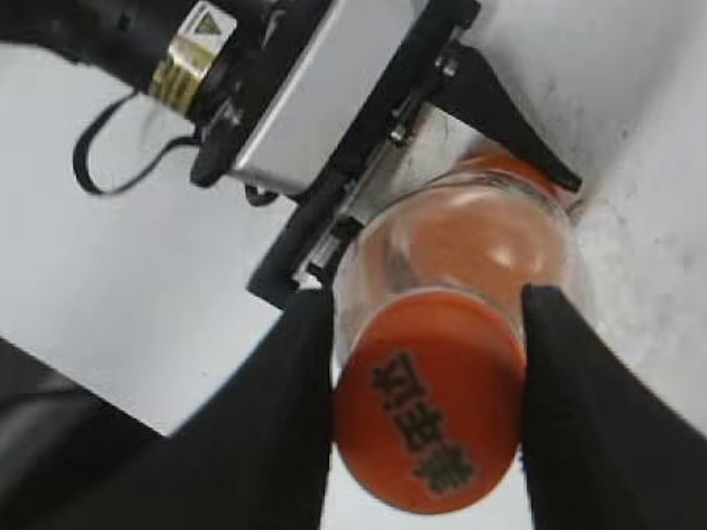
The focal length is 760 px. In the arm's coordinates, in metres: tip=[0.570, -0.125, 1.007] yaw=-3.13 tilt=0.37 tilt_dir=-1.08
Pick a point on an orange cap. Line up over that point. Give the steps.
Orange cap: at (434, 418)
Going straight down, the gripper lands at: (431, 351)
Error right in the image ≈ 0.003 m
Error up in the image ≈ -0.003 m
Image right, in the arm's axes = (cos(yaw), sin(yaw)) = (cos(-3.13), sin(-3.13)) = (-1.000, -0.012)
Image up, in the arm's axes = (-sin(yaw), cos(yaw)) = (0.012, -1.000)
Move = error right × image right + error up × image up = 0.003 × (-1.000, -0.012) + (-0.003) × (0.012, -1.000) = (-0.003, 0.003) m
Target = tip + move = (0.570, -0.125) + (-0.003, 0.003) = (0.567, -0.122) m
Length of the move = √((-0.003)² + 0.003²) = 0.004 m
Already lined up (within 0.02 m)? 0.004 < 0.02, so yes
